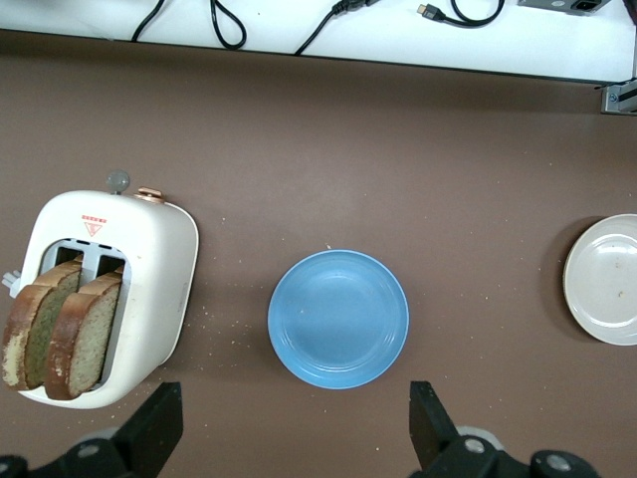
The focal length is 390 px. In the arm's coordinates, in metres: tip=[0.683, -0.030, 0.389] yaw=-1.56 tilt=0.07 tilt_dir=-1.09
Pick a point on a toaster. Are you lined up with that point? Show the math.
Toaster: at (142, 233)
Where the gripper would land: (298, 272)
Gap right in the image ≈ -0.155 m
Gap up in the image ≈ 0.064 m
Image right, in the arm's axes = (cos(yaw), sin(yaw)) = (cos(-1.56), sin(-1.56)) = (0.011, -1.000)
Image up, in the arm's axes = (-sin(yaw), cos(yaw)) = (1.000, 0.011)
Move = gap right × image right + gap up × image up = -0.155 × (0.011, -1.000) + 0.064 × (1.000, 0.011) = (0.062, 0.156) m
Goal = tip + move = (0.683, -0.030) + (0.062, 0.156) = (0.745, 0.126) m
Length of the move = √(0.062² + 0.156²) = 0.168 m
Lined up (within 0.02 m)? 0.168 ≥ 0.02, so no
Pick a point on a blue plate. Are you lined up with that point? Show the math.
Blue plate: at (339, 313)
Where the gripper would land: (298, 272)
Gap right in the image ≈ 0.057 m
Gap up in the image ≈ -0.062 m
Image right, in the arm's axes = (cos(yaw), sin(yaw)) = (cos(-1.56), sin(-1.56)) = (0.011, -1.000)
Image up, in the arm's axes = (-sin(yaw), cos(yaw)) = (1.000, 0.011)
Move = gap right × image right + gap up × image up = 0.057 × (0.011, -1.000) + (-0.062) × (1.000, 0.011) = (-0.061, -0.058) m
Goal = tip + move = (0.683, -0.030) + (-0.061, -0.058) = (0.622, -0.088) m
Length of the move = √((-0.061)² + (-0.058)²) = 0.084 m
Lined up (within 0.02 m)? 0.084 ≥ 0.02, so no
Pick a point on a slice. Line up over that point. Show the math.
Slice: at (81, 336)
Where the gripper would land: (298, 272)
Gap right in the image ≈ -0.188 m
Gap up in the image ≈ -0.022 m
Image right, in the arm's axes = (cos(yaw), sin(yaw)) = (cos(-1.56), sin(-1.56)) = (0.011, -1.000)
Image up, in the arm's axes = (-sin(yaw), cos(yaw)) = (1.000, 0.011)
Move = gap right × image right + gap up × image up = -0.188 × (0.011, -1.000) + (-0.022) × (1.000, 0.011) = (-0.024, 0.188) m
Goal = tip + move = (0.683, -0.030) + (-0.024, 0.188) = (0.659, 0.158) m
Length of the move = √((-0.024)² + 0.188²) = 0.190 m
Lined up to begin with (within 0.02 m)? 0.190 ≥ 0.02, so no
